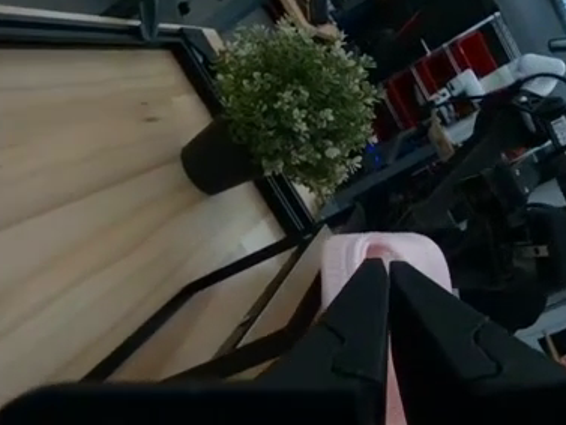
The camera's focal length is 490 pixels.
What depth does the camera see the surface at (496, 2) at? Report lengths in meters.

3.991 meters.

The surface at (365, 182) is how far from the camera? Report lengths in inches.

Depth: 96.4 inches.

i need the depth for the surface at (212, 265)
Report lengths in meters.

The depth is 0.502 meters.

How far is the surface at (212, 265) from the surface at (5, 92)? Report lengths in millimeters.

Around 229 millimeters, point to point.

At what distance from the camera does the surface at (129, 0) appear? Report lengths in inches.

Depth: 23.0 inches.

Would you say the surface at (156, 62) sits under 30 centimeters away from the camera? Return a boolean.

false

